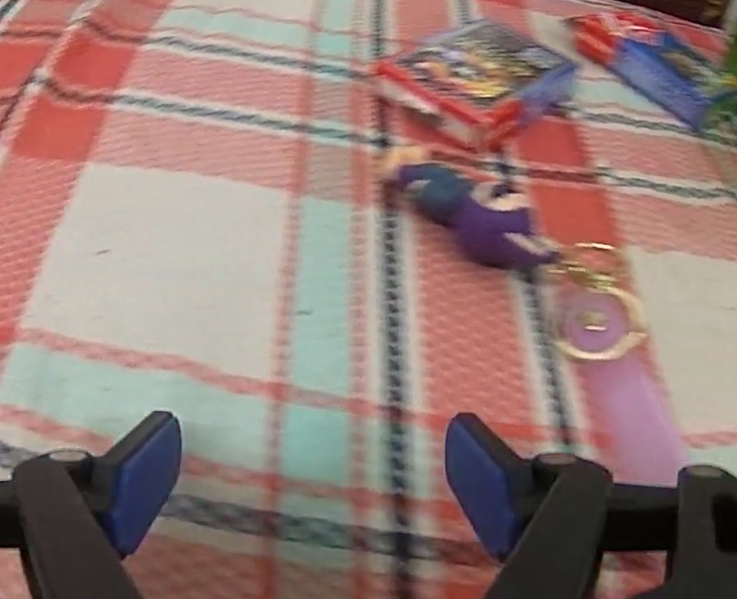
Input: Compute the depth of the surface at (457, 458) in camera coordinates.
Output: 5.2 in
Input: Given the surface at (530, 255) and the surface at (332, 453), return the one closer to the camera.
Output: the surface at (332, 453)
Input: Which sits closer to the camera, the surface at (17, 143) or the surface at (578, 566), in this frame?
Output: the surface at (578, 566)
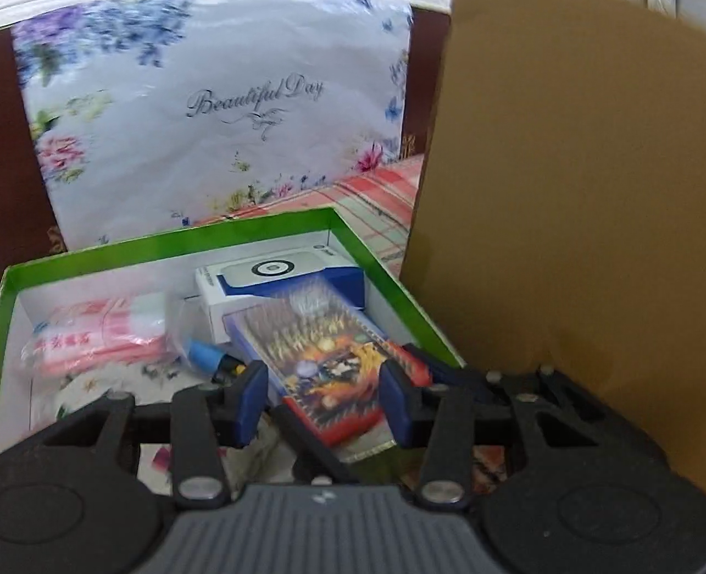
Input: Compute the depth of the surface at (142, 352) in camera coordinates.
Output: 8.9 in
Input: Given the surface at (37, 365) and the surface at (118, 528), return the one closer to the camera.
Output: the surface at (118, 528)
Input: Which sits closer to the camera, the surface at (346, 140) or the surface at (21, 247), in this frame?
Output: the surface at (21, 247)
